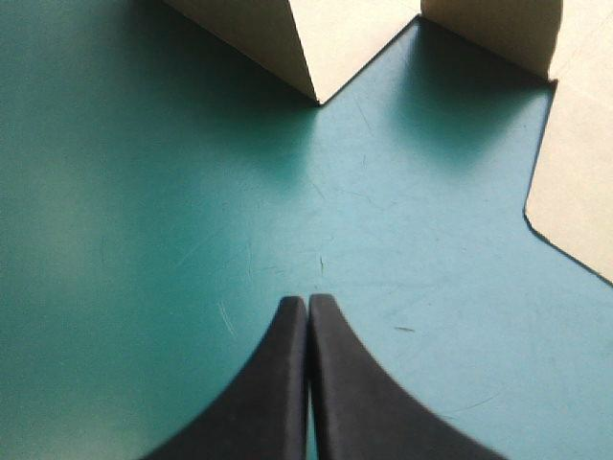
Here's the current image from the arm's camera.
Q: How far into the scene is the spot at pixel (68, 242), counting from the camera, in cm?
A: Somewhere near 24.2cm.
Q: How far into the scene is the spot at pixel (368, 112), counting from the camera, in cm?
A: Somewhere near 28.3cm.
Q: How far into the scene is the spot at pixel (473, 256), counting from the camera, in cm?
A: Somewhere near 24.1cm.
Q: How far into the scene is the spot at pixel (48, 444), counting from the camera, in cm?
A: Somewhere near 20.0cm.
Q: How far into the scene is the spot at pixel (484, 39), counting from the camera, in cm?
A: Somewhere near 30.3cm.
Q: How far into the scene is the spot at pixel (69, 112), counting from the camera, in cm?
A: Somewhere near 28.1cm.
